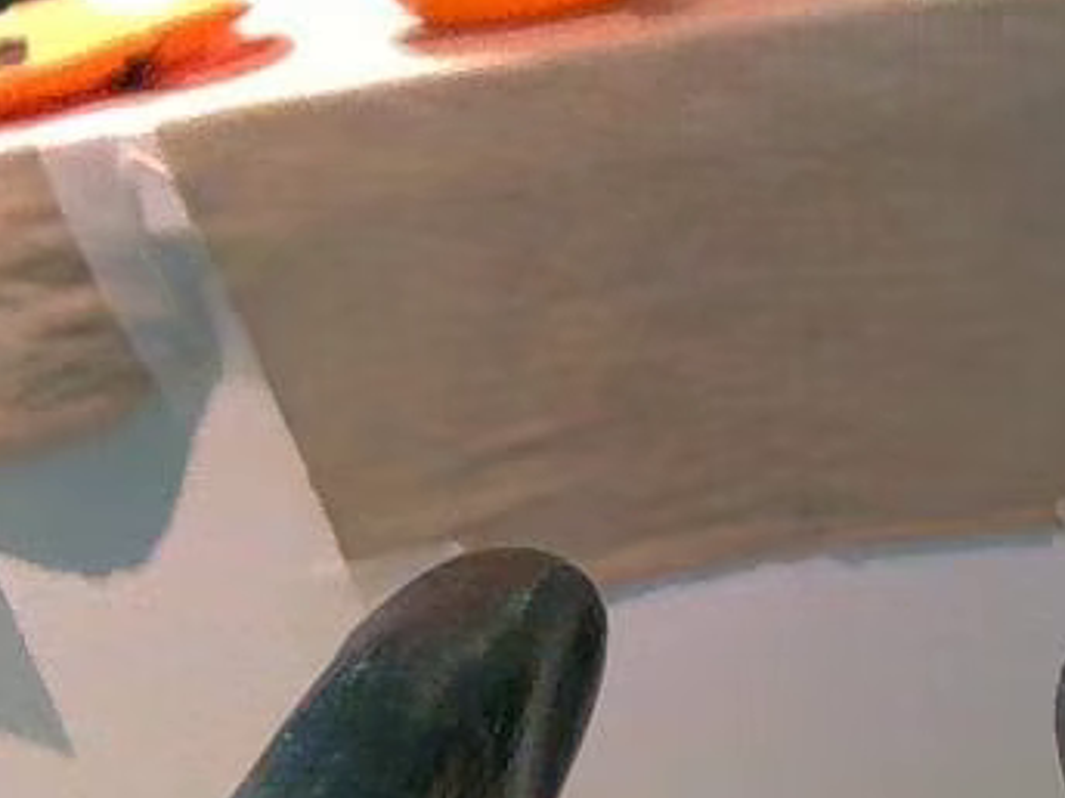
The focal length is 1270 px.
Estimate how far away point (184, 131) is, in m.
0.408
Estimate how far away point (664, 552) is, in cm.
50.6
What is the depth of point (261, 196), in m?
0.419
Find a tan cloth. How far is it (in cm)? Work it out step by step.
Location: (729, 295)
Endpoints: (670, 31), (764, 555)
Size in the image = √((764 - 670)² + (555 - 31)²) = 532 px
Real size ≈ 20.0 cm
Depth = focal length · real size / size in the image = 1270 · 20.0 / 532 = 47.7 cm
